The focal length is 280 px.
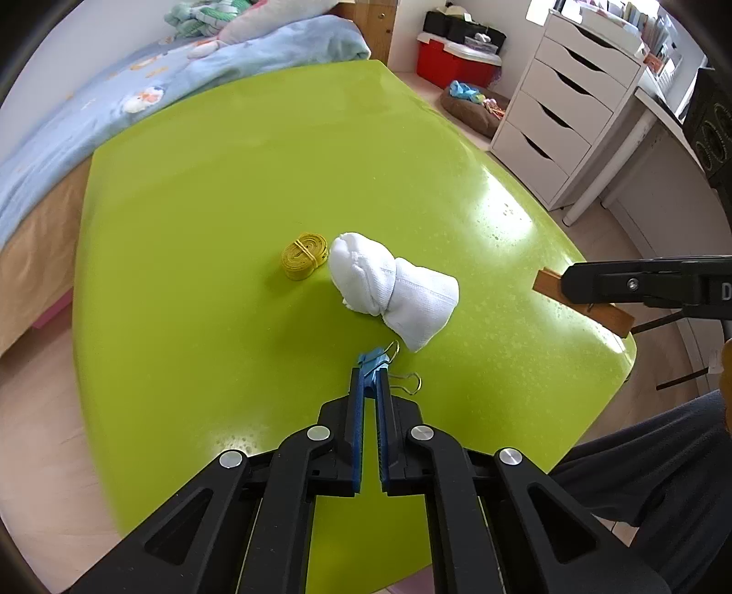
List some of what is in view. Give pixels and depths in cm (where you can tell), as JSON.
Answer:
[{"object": "rolled white sock", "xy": [392, 293], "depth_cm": 13.1}, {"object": "wooden clothespin", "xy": [544, 285], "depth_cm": 12.6}, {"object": "blue binder clip", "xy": [373, 358]}, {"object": "green table", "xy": [218, 191], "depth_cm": 19.1}, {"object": "bed", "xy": [136, 95]}]

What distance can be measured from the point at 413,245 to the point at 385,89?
11.32 inches

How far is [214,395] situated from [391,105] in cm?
35.4

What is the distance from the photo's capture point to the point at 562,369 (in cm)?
16.1

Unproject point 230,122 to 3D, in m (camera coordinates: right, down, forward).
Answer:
(-0.157, -0.213, 0.238)

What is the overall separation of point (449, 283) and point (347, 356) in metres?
0.066

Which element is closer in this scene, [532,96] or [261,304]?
[261,304]

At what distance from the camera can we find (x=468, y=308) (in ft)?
0.564

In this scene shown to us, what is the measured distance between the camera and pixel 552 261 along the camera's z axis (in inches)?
8.03

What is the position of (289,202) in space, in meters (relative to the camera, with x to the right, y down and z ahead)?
(-0.059, -0.080, 0.192)

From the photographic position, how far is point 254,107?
0.255 m

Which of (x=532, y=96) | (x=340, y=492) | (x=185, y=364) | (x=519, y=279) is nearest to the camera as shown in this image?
(x=340, y=492)

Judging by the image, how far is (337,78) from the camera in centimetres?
30.7

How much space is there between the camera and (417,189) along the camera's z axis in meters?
0.214

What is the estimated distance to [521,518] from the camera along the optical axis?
43mm

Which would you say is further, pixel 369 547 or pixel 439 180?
pixel 439 180

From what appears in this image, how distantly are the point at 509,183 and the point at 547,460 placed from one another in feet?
0.842

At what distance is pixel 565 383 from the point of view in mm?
157
